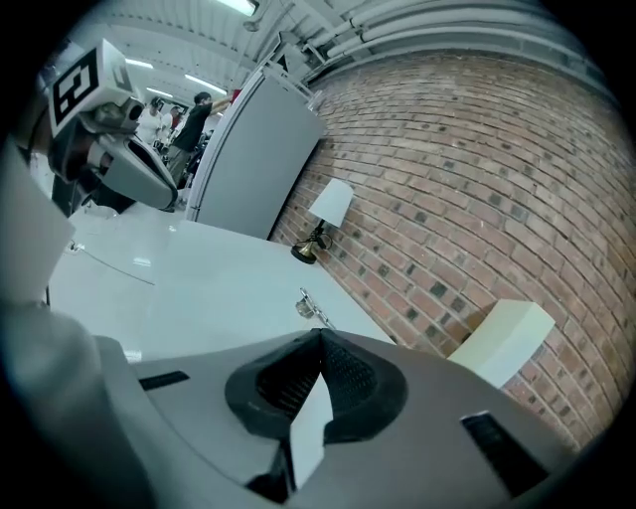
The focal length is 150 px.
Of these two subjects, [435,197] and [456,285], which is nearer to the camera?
[456,285]

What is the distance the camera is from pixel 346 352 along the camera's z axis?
80 mm

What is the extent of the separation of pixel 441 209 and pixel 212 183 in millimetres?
1076

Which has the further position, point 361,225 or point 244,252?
point 361,225

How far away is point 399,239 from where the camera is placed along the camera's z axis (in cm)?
51.8

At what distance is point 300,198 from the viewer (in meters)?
1.002

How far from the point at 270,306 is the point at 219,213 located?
0.759 metres

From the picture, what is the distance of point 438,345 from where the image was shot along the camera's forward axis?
36.0 cm

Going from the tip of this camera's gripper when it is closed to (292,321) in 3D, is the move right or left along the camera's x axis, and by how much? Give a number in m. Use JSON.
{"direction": "left", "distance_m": 0.057}

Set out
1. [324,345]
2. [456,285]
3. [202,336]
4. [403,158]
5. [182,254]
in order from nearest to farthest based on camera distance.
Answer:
[324,345] → [202,336] → [182,254] → [456,285] → [403,158]

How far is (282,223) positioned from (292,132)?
2.045 ft

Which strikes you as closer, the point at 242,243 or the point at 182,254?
the point at 182,254

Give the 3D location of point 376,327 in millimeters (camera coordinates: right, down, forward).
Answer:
(202, 265, 488)

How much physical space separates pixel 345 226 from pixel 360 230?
87 mm

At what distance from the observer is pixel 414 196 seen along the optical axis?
49.7cm

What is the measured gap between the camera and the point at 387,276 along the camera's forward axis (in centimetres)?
52.9

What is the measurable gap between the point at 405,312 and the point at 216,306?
0.553 m

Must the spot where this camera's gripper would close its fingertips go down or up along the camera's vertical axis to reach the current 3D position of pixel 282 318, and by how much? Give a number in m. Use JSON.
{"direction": "down", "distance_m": 0.098}

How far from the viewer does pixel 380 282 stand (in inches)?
21.38

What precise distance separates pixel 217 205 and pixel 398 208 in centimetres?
94.6

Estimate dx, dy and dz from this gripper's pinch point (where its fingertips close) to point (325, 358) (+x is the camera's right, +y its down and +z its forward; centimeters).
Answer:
(1.1, 2.4, -1.0)

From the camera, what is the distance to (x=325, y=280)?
62.6 cm

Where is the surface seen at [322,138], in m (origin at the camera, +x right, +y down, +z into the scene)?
(0.021, -0.873, 0.978)

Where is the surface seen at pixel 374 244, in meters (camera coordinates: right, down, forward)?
(0.221, -0.039, 0.587)

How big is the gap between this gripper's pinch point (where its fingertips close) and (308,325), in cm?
27.1

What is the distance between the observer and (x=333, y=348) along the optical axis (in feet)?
0.302

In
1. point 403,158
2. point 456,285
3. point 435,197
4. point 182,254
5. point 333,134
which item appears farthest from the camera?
point 333,134
